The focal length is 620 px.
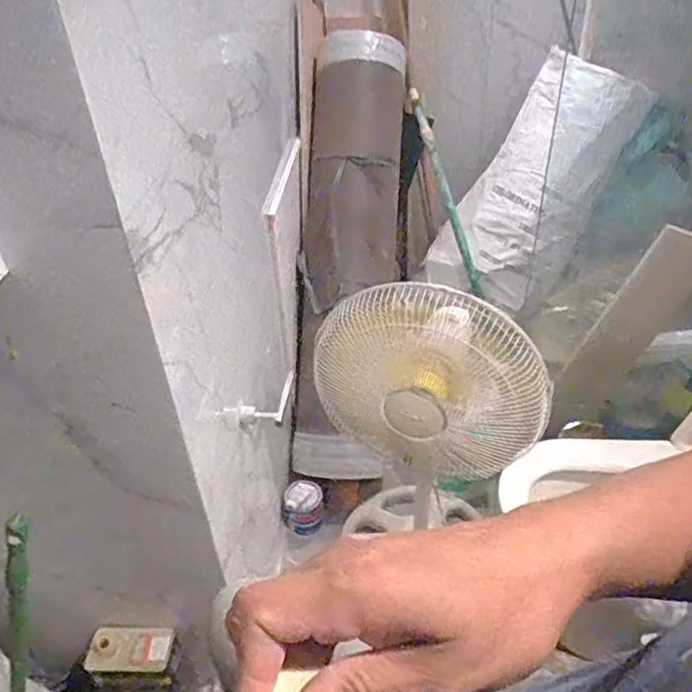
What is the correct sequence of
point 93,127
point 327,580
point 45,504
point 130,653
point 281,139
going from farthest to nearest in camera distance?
point 281,139 → point 130,653 → point 45,504 → point 93,127 → point 327,580

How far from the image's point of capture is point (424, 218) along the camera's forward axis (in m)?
2.203

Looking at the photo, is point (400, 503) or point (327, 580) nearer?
point (327, 580)

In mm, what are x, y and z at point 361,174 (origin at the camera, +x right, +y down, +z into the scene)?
(46, -505, 1829)

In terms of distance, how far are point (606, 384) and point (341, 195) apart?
922mm

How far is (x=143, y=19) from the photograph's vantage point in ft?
4.937

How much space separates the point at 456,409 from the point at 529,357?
157 mm

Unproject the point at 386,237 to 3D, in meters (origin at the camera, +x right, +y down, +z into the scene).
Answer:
(0.124, -0.332, 1.902)

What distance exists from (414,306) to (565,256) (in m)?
0.927

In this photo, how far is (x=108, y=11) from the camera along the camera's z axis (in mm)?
684

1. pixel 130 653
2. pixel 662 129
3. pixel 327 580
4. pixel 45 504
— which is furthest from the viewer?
pixel 662 129

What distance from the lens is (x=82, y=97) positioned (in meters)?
0.619

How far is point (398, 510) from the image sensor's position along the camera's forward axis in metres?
1.771

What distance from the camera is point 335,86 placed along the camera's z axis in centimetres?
186.6

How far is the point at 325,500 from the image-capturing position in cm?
176.8

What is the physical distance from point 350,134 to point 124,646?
1.506 m

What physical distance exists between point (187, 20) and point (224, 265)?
76.6 centimetres

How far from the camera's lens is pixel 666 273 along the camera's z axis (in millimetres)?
1535

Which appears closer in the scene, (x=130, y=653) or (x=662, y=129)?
(x=130, y=653)

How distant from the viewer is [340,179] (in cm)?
178.2

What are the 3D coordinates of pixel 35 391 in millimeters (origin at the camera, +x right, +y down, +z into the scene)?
(-449, 66, 900)

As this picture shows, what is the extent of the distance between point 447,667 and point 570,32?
89.03 inches

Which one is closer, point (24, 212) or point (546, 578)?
point (546, 578)
